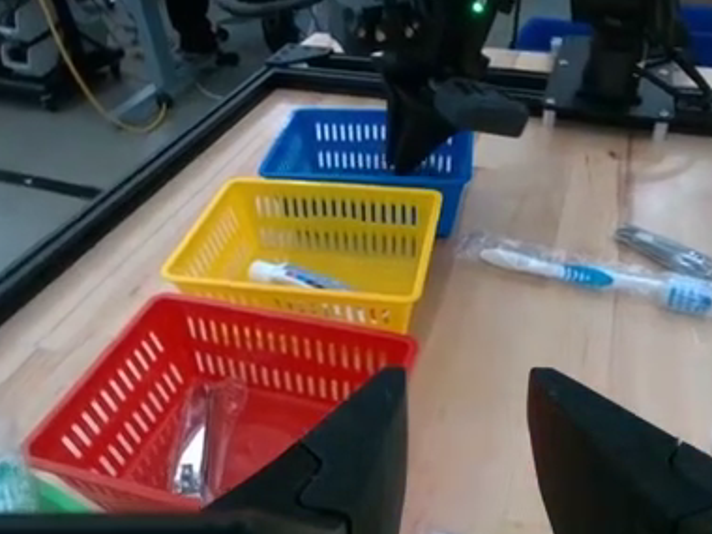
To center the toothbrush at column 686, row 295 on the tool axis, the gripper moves 16.5 cm to the right and 7.9 cm down.
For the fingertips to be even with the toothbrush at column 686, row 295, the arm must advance 27.3 cm.
